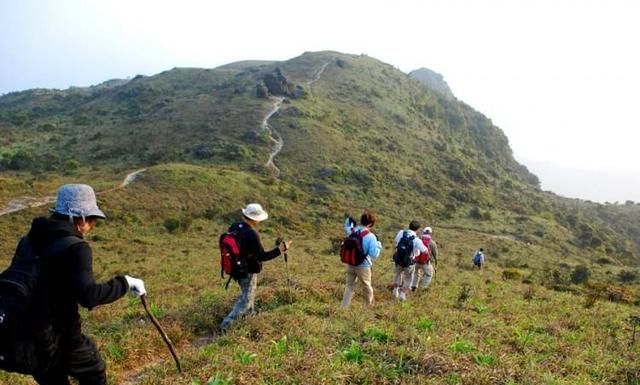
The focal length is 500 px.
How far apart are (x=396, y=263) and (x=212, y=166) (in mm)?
50233

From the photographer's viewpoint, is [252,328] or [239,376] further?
[252,328]

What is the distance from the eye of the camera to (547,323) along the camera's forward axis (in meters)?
10.5

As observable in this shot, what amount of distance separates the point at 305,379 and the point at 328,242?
106ft

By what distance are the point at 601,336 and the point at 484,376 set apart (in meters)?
5.23

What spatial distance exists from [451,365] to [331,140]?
71.6m

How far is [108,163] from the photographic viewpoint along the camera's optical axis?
6097 cm

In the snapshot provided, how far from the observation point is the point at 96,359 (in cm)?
472

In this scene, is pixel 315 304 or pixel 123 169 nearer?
pixel 315 304

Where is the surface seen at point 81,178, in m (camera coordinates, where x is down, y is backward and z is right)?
(-1.42, -50.88, -24.12)

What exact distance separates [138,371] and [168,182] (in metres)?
42.2

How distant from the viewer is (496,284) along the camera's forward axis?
1931 cm

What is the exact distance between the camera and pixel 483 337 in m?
8.09

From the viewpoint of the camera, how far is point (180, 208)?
43281 mm

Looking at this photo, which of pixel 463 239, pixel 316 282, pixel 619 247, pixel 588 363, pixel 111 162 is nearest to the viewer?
pixel 588 363

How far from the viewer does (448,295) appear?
14.4 metres

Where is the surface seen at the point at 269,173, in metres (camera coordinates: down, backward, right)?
(-2.33, -61.72, -6.20)

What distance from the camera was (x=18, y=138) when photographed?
76500 mm

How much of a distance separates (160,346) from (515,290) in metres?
13.0

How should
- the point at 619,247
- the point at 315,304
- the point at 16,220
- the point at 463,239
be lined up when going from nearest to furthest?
the point at 315,304
the point at 16,220
the point at 463,239
the point at 619,247

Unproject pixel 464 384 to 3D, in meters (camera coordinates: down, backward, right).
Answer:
(2.17, -5.68, 1.63)

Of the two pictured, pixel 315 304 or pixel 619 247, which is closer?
pixel 315 304

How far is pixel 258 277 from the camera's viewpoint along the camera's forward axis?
1594 centimetres
